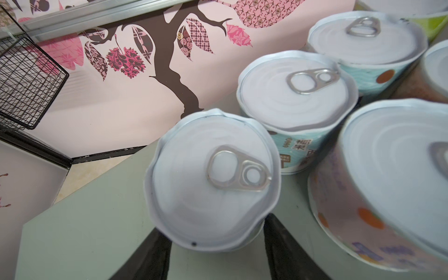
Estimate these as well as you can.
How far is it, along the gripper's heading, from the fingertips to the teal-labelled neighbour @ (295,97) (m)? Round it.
0.04 metres more.
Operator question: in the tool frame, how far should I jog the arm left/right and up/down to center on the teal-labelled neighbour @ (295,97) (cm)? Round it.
You'd move 5 centimetres to the right and 6 centimetres up.
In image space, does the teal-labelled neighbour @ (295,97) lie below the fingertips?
No.
